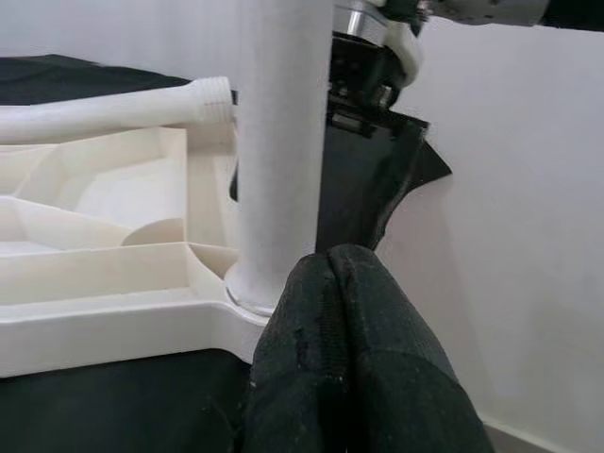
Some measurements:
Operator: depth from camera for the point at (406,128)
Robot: 10.1 in
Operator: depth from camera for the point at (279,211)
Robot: 7.6 in
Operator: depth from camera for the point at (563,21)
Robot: 9.7 in
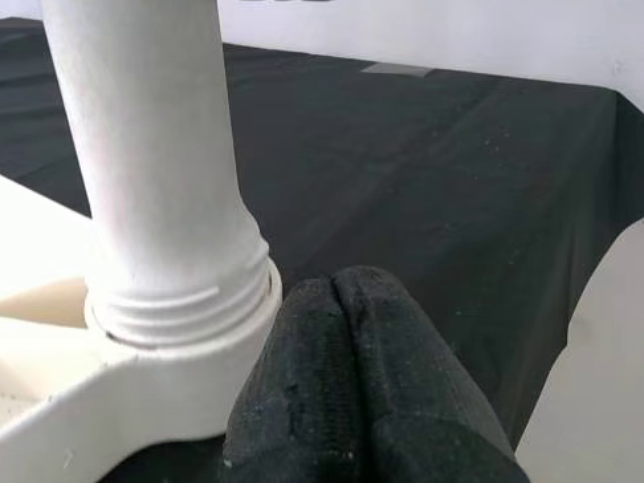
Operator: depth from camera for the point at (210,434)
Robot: 7.3 in
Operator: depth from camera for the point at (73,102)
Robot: 5.5 in
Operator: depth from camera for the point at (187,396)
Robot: 6.9 in
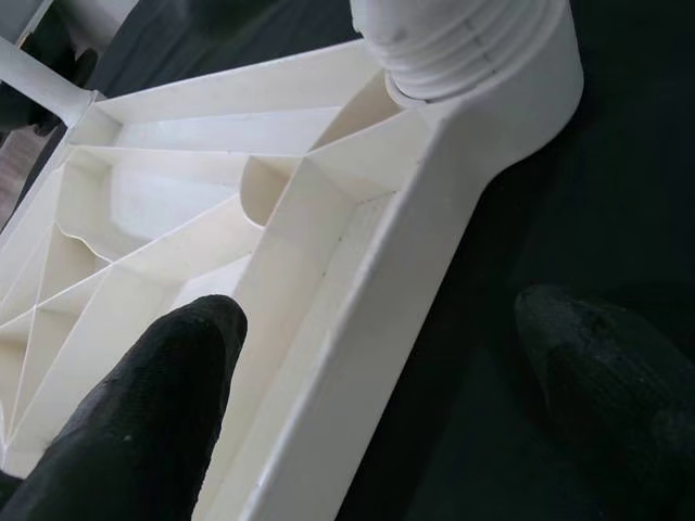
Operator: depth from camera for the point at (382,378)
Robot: 5.3 in
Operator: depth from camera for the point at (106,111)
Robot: 16.1 in
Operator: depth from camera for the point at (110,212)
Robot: 12.6 in
